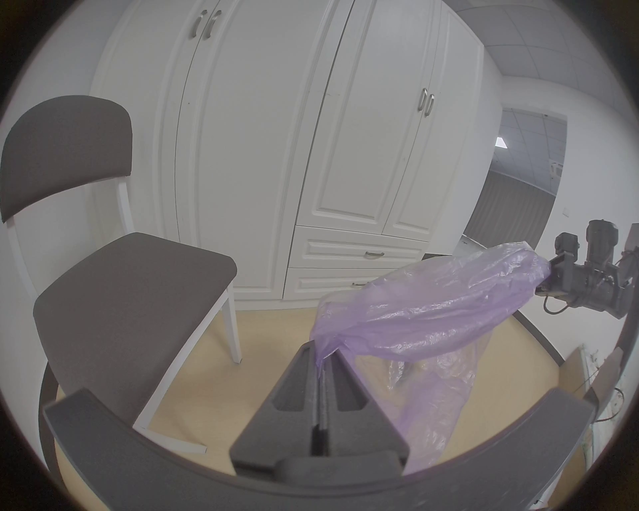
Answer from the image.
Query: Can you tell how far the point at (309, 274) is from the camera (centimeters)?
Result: I'd say 74.1cm.
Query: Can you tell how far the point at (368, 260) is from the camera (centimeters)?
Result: I'd say 81.2cm.
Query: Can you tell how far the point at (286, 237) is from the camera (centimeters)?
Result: I'd say 61.3cm.
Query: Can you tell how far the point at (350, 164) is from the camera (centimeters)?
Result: I'd say 54.3cm.
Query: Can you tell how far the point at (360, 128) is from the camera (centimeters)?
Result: I'd say 48.2cm.
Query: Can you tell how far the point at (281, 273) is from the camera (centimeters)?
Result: I'd say 69.2cm.
